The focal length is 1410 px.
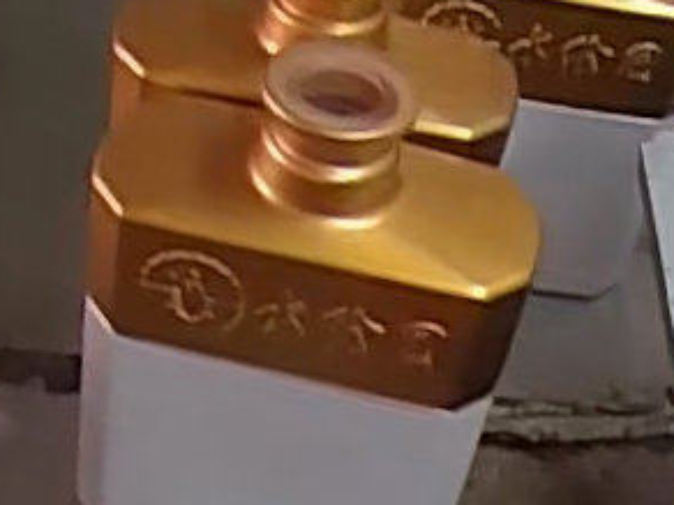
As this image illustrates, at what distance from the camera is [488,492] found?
46.0 centimetres

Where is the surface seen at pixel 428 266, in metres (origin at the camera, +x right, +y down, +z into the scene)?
(0.022, 0.003, 0.340)

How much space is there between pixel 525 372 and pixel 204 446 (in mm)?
149

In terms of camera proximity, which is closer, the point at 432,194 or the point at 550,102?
the point at 432,194

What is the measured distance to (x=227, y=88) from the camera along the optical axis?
379mm

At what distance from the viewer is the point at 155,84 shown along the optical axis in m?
0.386

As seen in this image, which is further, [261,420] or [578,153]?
[578,153]

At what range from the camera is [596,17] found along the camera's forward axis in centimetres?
43.1

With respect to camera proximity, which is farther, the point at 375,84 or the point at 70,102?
the point at 70,102

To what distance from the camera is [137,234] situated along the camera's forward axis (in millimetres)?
345

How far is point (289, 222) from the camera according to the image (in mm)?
340

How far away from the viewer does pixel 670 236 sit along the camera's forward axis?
0.409 metres

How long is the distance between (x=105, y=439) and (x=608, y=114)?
19.4cm

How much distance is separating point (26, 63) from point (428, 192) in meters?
0.288

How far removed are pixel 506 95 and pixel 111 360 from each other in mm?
132

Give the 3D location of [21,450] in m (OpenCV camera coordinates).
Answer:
(-0.101, 0.064, 0.455)

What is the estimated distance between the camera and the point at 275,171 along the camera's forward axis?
339 millimetres

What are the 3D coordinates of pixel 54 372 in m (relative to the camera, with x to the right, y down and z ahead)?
(-0.095, 0.040, 0.476)

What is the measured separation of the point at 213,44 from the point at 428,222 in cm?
8.5

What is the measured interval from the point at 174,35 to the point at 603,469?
207 mm

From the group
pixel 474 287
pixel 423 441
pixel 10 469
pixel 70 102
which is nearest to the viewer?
pixel 474 287

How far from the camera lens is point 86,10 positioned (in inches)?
23.29

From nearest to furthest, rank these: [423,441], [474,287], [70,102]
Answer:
[474,287], [423,441], [70,102]
